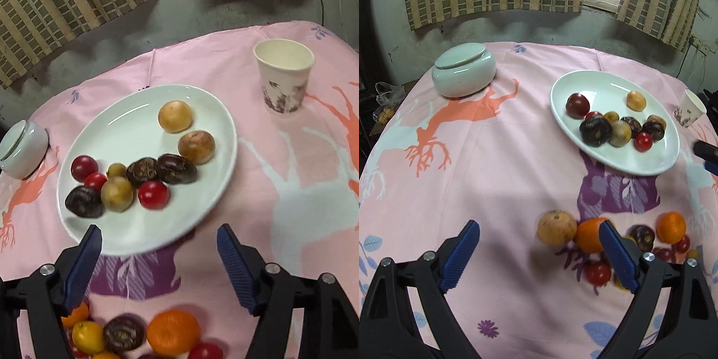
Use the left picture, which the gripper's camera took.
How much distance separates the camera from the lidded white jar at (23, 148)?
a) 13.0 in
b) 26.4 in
a

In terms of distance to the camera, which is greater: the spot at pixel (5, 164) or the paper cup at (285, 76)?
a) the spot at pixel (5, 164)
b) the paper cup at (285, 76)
a

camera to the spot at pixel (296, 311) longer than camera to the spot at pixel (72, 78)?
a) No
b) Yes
a

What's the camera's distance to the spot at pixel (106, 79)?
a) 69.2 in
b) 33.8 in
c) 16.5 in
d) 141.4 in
c

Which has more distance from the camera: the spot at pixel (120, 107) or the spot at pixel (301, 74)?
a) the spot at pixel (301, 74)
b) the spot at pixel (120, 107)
b

